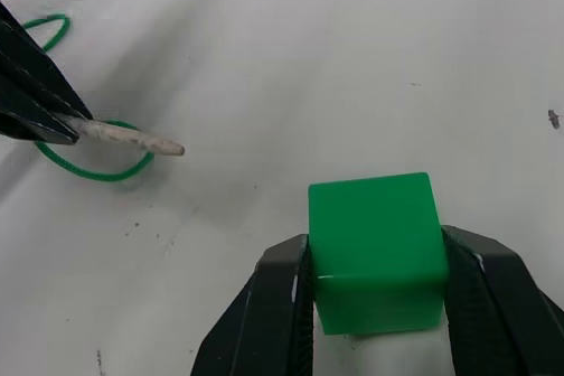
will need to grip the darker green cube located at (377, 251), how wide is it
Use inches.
roughly 1.0 in
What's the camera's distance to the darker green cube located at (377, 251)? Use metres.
Maybe 0.089 m.
